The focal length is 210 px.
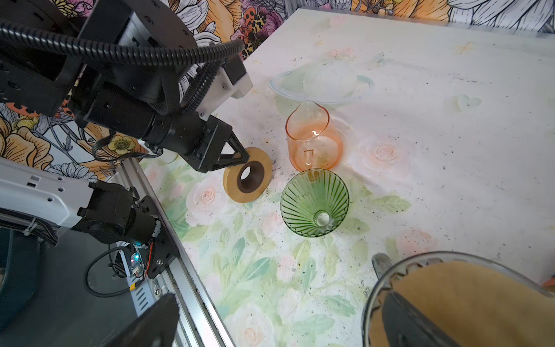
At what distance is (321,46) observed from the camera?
0.59 meters

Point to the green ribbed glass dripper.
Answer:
(314, 203)

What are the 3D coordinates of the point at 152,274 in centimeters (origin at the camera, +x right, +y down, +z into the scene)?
(-24.5, 18.7, 40.9)

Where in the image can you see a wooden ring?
[247, 174]

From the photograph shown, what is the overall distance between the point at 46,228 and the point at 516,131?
3.493 feet

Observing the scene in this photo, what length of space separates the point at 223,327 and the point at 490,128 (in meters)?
0.52

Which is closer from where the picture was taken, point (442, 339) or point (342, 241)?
point (442, 339)

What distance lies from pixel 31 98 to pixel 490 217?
19.66 inches

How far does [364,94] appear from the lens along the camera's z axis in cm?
45.3

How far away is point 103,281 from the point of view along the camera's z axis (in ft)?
1.48

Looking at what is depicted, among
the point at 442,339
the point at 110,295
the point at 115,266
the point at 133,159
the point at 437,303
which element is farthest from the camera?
the point at 133,159

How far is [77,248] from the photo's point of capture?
21.33 inches

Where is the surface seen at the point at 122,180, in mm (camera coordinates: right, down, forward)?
(-451, 19, 616)

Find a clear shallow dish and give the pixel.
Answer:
(323, 83)

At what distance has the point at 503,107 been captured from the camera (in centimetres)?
33.9

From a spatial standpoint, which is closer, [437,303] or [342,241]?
[437,303]

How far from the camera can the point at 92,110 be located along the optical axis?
0.640 ft

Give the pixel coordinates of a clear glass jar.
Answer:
[376,288]

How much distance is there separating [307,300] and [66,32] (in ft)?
1.26

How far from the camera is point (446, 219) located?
11.41 inches

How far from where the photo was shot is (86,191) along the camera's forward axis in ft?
1.11
